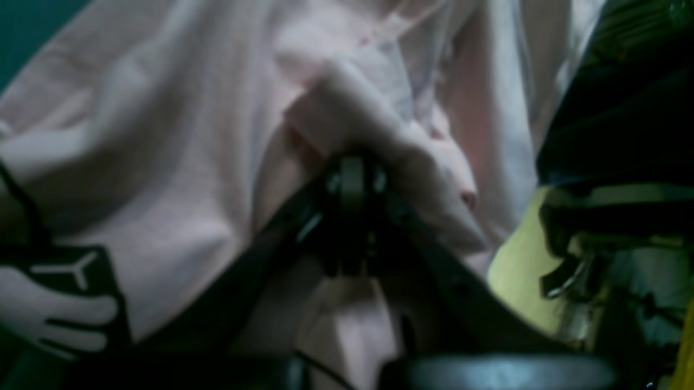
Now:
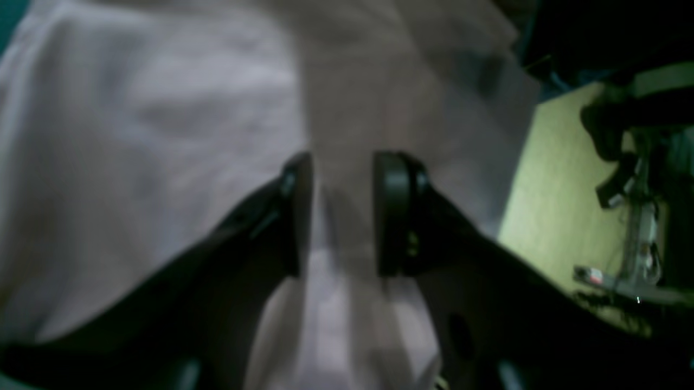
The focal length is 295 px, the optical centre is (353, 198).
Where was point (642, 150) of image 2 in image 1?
[585, 256]
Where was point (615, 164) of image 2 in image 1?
[560, 261]
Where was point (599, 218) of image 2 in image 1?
[538, 304]
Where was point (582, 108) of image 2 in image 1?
[541, 206]
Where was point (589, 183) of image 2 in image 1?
[535, 272]
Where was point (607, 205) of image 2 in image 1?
[546, 295]
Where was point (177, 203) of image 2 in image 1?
[266, 145]
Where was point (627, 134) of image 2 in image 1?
[574, 238]
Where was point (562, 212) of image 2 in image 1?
[509, 291]
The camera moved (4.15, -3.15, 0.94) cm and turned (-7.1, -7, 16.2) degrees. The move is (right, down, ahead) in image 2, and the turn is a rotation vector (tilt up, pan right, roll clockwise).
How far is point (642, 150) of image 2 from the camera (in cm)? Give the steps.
In image 1: (585, 256)
Lens distortion: small
Without the rotation = (585, 256) rotated by (7.1, 7, -16.2) degrees = (651, 144)
Shift in x = 651 - 642 = 9 px, too small to triangulate
Depth by eye ≈ 146.6 cm
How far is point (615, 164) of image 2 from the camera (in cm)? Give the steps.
In image 1: (560, 261)
Lens distortion: small
Without the rotation = (560, 261) rotated by (7.1, 7, -16.2) degrees = (622, 158)
Shift in x = 622 - 615 = 7 px, too small to triangulate
Depth by eye ≈ 142.8 cm
